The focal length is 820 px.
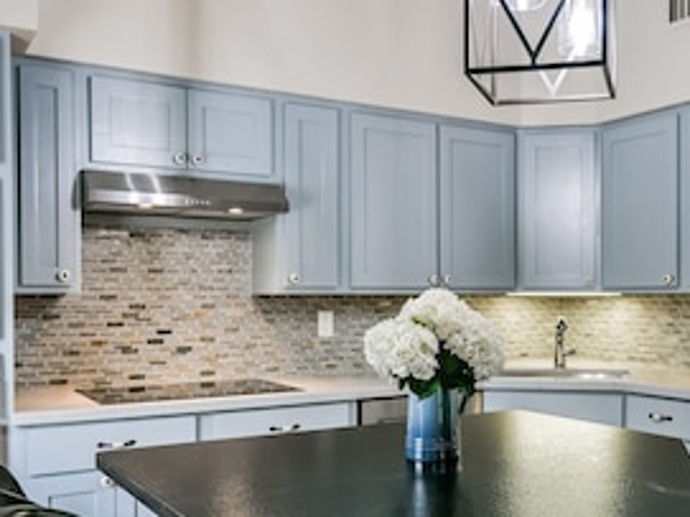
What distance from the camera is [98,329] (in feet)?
11.7

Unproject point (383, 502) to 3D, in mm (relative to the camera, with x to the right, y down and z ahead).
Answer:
(74, 448, 1481)

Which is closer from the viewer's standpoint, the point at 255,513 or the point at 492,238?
the point at 255,513

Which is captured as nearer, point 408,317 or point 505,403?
point 408,317

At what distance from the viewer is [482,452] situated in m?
1.96

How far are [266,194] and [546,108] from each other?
5.57ft

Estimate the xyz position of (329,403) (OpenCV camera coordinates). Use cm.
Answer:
(-5, 60, 337)

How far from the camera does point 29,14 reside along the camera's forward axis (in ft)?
9.38

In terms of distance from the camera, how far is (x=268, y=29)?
12.2 ft

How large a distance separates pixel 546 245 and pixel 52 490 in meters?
2.57

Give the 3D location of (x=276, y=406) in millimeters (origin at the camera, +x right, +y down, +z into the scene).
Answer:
(-256, 583, 3250)

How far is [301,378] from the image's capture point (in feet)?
12.9

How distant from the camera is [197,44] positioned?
3.55 m

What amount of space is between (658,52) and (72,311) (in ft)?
9.59

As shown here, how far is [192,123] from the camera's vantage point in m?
3.51

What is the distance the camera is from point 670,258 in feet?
12.1

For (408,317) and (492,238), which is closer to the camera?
(408,317)

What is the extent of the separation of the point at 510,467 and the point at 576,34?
971 millimetres

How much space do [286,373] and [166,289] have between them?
688 millimetres

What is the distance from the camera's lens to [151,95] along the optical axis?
3.44 m

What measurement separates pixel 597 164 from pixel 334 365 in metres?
1.70

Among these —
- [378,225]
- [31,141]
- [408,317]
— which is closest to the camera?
[408,317]

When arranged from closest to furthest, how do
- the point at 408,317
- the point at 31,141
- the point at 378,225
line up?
the point at 408,317, the point at 31,141, the point at 378,225
